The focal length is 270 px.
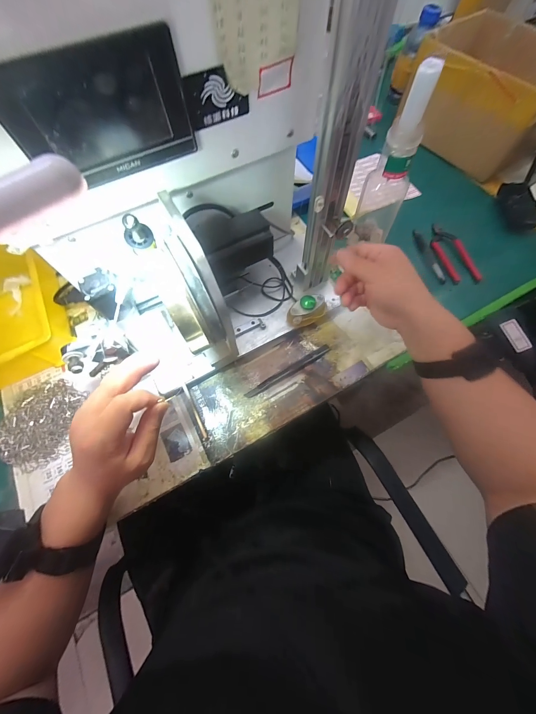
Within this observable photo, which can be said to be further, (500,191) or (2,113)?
(500,191)

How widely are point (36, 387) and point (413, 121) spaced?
0.62 m

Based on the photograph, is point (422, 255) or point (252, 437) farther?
point (422, 255)

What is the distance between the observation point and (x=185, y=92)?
230mm

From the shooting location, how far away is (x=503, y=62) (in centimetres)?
55.7

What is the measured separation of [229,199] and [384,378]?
0.88m

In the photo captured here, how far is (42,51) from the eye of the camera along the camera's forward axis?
177 millimetres

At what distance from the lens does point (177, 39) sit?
20.3 cm

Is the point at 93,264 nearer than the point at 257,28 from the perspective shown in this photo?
No

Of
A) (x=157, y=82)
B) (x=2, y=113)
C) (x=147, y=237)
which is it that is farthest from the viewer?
(x=147, y=237)

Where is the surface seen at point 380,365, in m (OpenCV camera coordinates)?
(0.167, 0.013, 0.401)

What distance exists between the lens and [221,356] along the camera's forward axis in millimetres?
386

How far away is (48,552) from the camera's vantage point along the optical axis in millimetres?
259

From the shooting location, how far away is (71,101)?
20.1cm

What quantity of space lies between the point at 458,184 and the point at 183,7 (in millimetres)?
603

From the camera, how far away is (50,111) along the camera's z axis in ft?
0.66

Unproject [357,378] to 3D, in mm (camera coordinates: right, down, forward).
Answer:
(132, 31, 399)

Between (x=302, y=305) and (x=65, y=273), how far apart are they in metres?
0.32

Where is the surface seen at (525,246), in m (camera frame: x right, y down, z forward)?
(0.450, -0.194, 0.473)

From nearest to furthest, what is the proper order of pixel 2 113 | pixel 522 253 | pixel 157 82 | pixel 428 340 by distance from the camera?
pixel 2 113 < pixel 157 82 < pixel 428 340 < pixel 522 253

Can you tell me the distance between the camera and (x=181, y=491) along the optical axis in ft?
1.61

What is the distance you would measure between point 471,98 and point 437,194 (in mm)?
158

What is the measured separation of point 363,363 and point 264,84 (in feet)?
1.11
